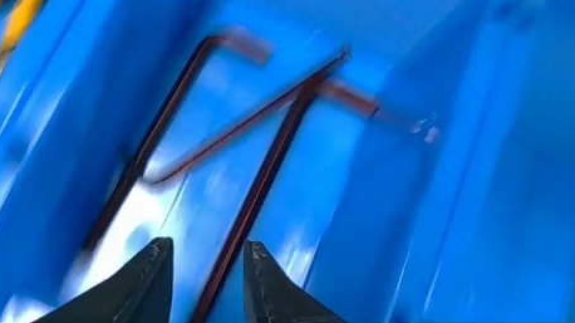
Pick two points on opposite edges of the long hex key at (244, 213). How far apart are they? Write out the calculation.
True size ≈ 16.9 cm
Opposite edges: (192, 311), (327, 62)
Size in pixels = √((327 − 192)² + (311 − 62)²) = 283 px
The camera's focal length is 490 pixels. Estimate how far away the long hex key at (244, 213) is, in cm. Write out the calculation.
Distance from the camera = focal length × true size / size in pixels = 490 × 16.9 / 283 = 29.3 cm
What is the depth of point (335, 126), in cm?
29.6
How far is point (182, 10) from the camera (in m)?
0.283
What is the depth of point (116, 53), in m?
0.200
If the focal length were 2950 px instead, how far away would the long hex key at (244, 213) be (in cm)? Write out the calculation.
Distance from the camera = focal length × true size / size in pixels = 2950 × 16.9 / 283 = 176.2 cm
